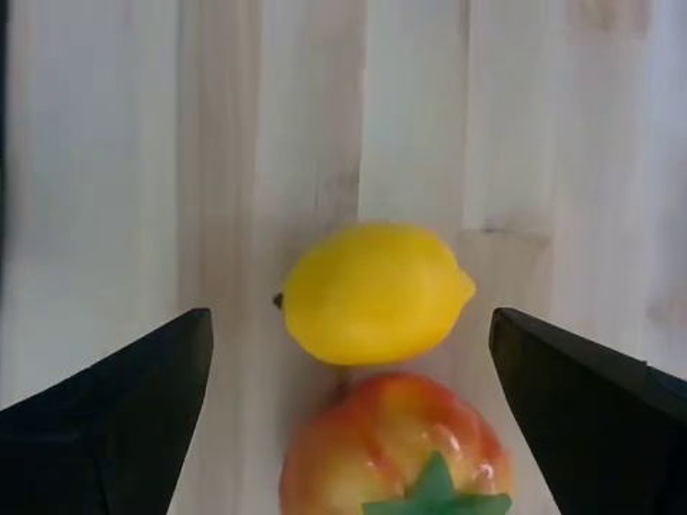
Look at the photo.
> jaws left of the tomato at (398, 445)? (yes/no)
yes
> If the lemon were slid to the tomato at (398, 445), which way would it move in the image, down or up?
down
